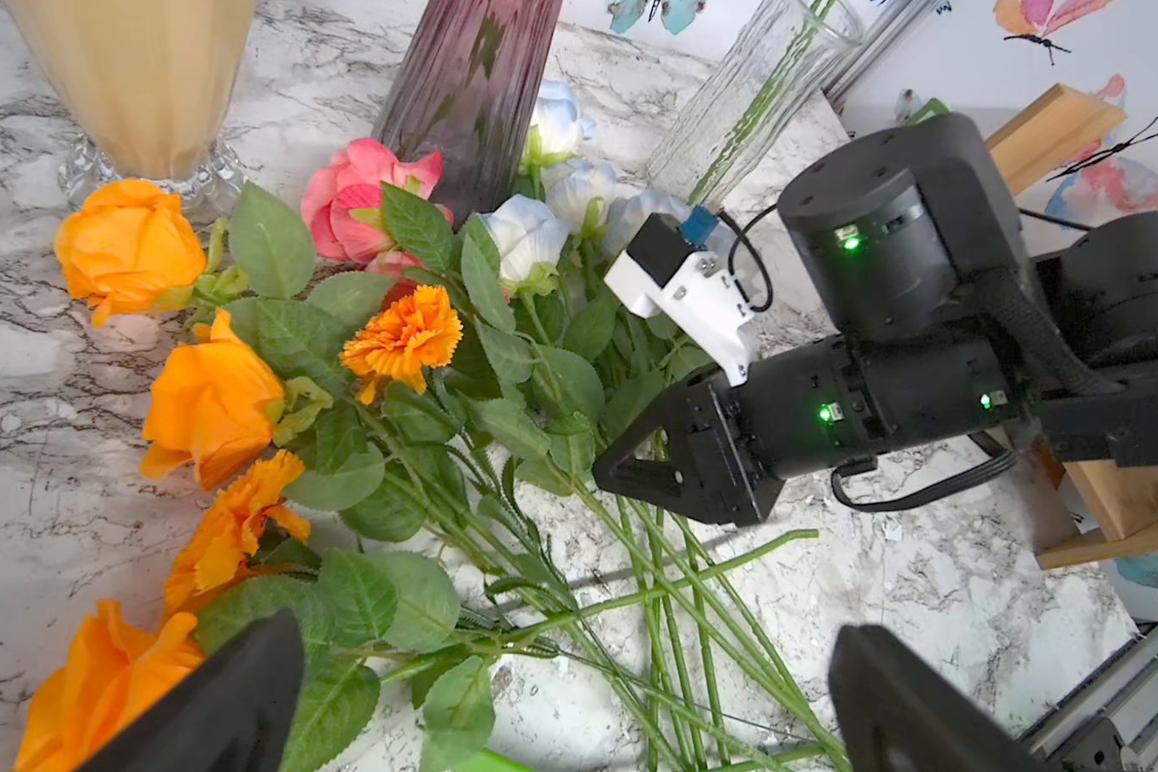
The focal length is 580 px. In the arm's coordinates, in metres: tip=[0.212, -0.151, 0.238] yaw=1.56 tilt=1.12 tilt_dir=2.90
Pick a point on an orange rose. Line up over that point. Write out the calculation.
Orange rose: at (126, 244)
Spot straight below the gripper: (367, 706)
Error right in the picture ≈ -0.142 m
Error up in the picture ≈ 0.164 m
Picture right, in the arm's axes = (cos(yaw), sin(yaw)) = (cos(1.56), sin(1.56)) = (0.011, 1.000)
Picture up, in the arm's axes = (-sin(yaw), cos(yaw)) = (-1.000, 0.011)
Move = error right * picture right + error up * picture up = -0.142 * (0.011, 1.000) + 0.164 * (-1.000, 0.011) = (-0.166, -0.140) m
Target = tip + move = (0.212, -0.151) + (-0.166, -0.140) = (0.046, -0.291) m
Distance to move = sqrt((-0.166)^2 + (-0.140)^2) = 0.217 m
Lined up before the move (within 0.02 m)? 0.217 >= 0.02, so no
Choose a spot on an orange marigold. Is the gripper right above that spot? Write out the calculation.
Orange marigold: at (405, 340)
Spot straight below the gripper: (367, 706)
Error right in the picture ≈ -0.015 m (measured parallel to the ground, though from here the point appears right of the landing spot)
Error up in the picture ≈ 0.140 m
Picture right, in the arm's axes = (cos(yaw), sin(yaw)) = (cos(1.56), sin(1.56)) = (0.011, 1.000)
Picture up, in the arm's axes = (-sin(yaw), cos(yaw)) = (-1.000, 0.011)
Move = error right * picture right + error up * picture up = -0.015 * (0.011, 1.000) + 0.140 * (-1.000, 0.011) = (-0.140, -0.013) m
Target = tip + move = (0.212, -0.151) + (-0.140, -0.013) = (0.072, -0.164) m
Distance to move = sqrt((-0.140)^2 + (-0.013)^2) = 0.141 m
Lined up (within 0.02 m)? 0.141 >= 0.02, so no
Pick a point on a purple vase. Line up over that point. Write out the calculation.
Purple vase: at (462, 95)
Spot straight below the gripper: (367, 706)
Error right in the picture ≈ -0.010 m (measured parallel to the ground, though from here the point appears right of the landing spot)
Error up in the picture ≈ 0.278 m
Picture right, in the arm's axes = (cos(yaw), sin(yaw)) = (cos(1.56), sin(1.56)) = (0.011, 1.000)
Picture up, in the arm's axes = (-sin(yaw), cos(yaw)) = (-1.000, 0.011)
Move = error right * picture right + error up * picture up = -0.010 * (0.011, 1.000) + 0.278 * (-1.000, 0.011) = (-0.278, -0.007) m
Target = tip + move = (0.212, -0.151) + (-0.278, -0.007) = (-0.066, -0.158) m
Distance to move = sqrt((-0.278)^2 + (-0.007)^2) = 0.278 m
Lined up before the move (within 0.02 m)? 0.278 >= 0.02, so no
